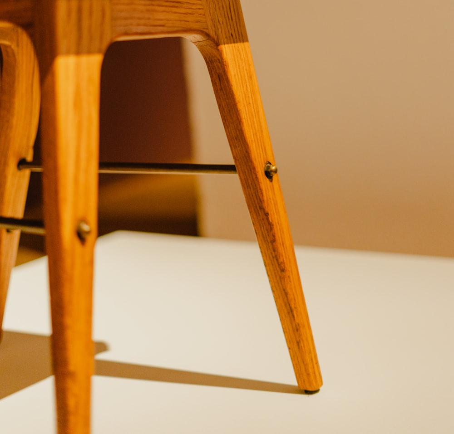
What depth would a depth sensor at the camera report for the thin metal rod at (146, 168)?
Answer: 1.099 meters
Tell me how far into the scene the wooden chair leg at (71, 190) sits, measured from the camera.
Answer: 0.779 meters
Can you tell how far the point at (76, 85) is from the camera?
Answer: 0.777 meters
Find out if the point at (335, 312) is farther than 2 meters from the camera
True or false?
Answer: false
